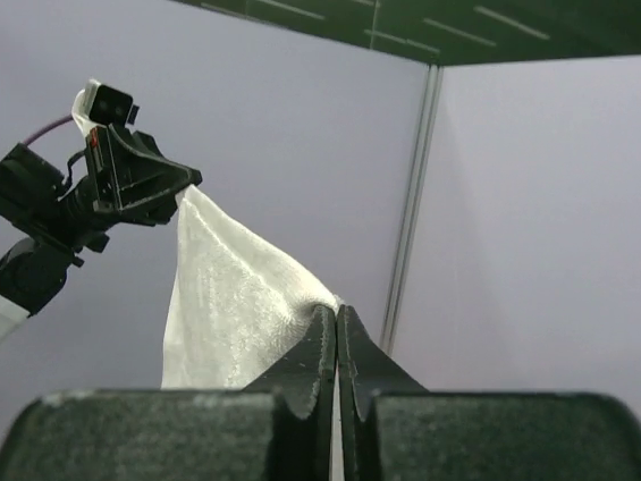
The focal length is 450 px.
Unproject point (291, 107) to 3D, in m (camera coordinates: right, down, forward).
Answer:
(-0.062, -0.284, 0.962)

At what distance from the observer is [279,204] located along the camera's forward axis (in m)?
0.99

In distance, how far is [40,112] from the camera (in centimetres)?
78.7

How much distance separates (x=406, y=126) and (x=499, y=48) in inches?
54.32

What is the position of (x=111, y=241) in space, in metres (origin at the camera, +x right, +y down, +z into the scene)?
(-0.390, 0.001, 0.847)

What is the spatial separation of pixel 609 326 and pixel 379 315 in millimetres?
589

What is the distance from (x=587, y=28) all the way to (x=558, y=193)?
6.395 ft

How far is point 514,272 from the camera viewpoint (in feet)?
2.90

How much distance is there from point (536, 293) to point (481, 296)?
5.29 inches

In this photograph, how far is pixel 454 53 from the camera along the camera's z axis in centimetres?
206.0

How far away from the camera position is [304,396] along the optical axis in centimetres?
7.4

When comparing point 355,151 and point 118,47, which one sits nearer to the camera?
point 118,47

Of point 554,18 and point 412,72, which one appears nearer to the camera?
point 412,72

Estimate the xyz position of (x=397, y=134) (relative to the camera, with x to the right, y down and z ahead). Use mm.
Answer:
(189, -259, 1087)

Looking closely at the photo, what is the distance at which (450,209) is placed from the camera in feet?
3.38

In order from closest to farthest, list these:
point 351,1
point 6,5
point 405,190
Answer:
point 6,5, point 405,190, point 351,1

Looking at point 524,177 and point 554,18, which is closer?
point 524,177

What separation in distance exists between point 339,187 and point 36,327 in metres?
0.67

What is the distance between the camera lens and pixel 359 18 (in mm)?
1906

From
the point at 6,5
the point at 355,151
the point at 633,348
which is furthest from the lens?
the point at 355,151

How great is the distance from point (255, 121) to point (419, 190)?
44.3 centimetres

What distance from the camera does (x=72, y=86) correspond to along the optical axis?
79.7cm

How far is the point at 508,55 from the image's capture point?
2.14 meters
